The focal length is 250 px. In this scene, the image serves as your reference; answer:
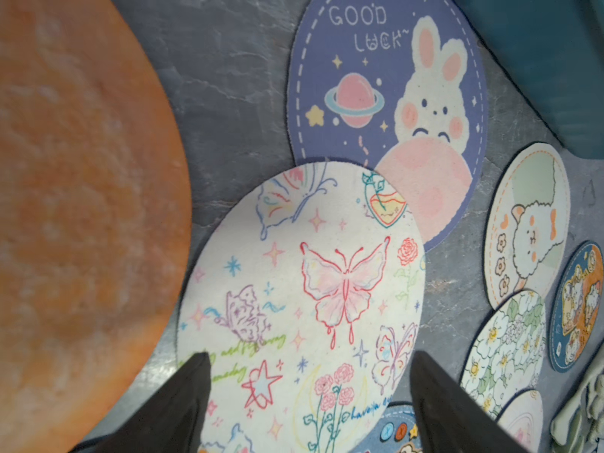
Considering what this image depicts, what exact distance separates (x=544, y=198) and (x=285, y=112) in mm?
304

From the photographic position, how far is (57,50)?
86 mm

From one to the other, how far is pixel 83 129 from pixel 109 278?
0.053m

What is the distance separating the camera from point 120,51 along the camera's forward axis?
0.094 m

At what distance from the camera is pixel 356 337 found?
17.4 cm

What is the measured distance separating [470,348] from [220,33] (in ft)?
0.999

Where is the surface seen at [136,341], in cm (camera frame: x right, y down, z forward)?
(-7.0, 4.6, 10.8)

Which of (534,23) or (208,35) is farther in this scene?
(534,23)

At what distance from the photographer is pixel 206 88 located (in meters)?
0.113

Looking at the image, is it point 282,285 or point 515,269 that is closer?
point 282,285

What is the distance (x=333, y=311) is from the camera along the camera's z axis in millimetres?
163

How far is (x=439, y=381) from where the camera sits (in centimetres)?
7.6

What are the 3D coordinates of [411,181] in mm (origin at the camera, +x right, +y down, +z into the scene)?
(76, -30, 177)

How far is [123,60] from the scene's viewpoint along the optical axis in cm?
9.5

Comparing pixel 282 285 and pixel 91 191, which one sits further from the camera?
pixel 282 285

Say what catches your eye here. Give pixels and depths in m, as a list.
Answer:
- rabbit coaster [390,98]: 0.159 m
- butterfly coaster [303,293]: 0.151 m
- orange coaster [56,235]: 0.092 m

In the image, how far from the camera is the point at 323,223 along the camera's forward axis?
0.492ft

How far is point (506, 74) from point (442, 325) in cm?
21.0
